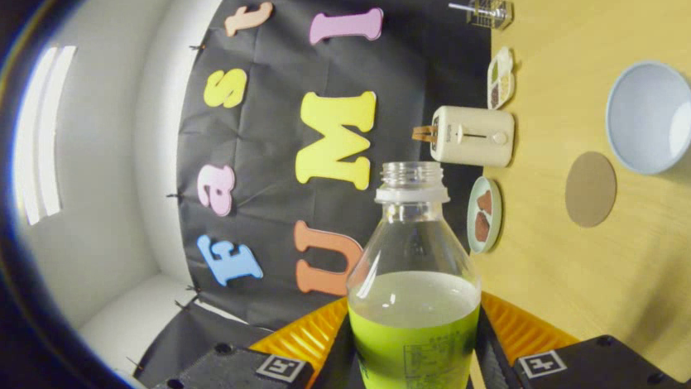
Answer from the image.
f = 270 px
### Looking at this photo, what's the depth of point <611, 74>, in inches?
Point <611, 74> sits about 5.7 in away.

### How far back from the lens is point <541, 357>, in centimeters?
Roughly 5.2 cm from the viewpoint.

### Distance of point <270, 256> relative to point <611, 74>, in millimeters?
Straight line: 1146 mm.

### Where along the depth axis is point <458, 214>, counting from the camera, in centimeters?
It's roughly 78.1 cm from the lens.

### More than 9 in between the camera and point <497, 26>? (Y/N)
Y

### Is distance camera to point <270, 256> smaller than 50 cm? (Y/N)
N

